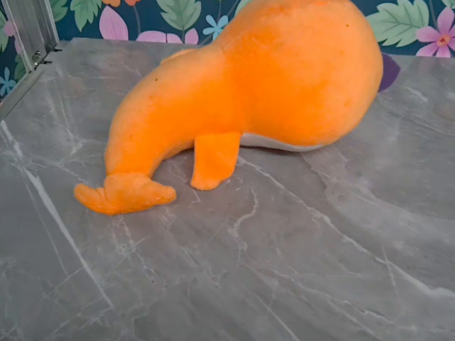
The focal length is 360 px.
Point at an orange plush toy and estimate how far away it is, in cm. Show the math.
Pixel: (282, 84)
Endpoints: (108, 141), (374, 38)
Apparent span = sqrt((374 - 108)^2 + (141 - 38)^2) = 285 px
True span: about 18.7 cm
Depth = focal length * true span / apparent span = 360 * 18.7 / 285 = 23.6 cm
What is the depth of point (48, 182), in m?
0.265
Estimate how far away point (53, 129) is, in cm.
31.2
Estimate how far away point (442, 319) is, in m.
0.191
